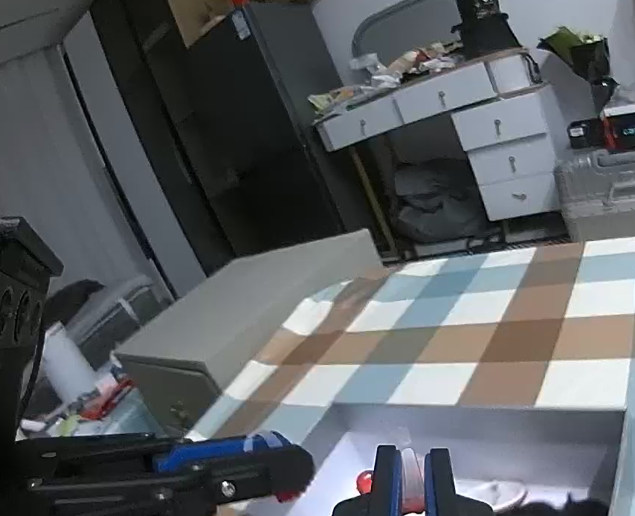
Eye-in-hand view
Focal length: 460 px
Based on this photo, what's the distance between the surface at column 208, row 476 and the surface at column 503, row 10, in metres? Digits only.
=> 2.15
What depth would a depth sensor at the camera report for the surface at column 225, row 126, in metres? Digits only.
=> 2.35
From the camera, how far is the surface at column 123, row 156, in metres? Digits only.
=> 3.04
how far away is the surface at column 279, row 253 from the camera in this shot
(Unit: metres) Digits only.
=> 0.89
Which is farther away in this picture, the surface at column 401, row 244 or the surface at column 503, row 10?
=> surface at column 401, row 244
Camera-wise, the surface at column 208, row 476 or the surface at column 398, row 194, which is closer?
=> surface at column 208, row 476
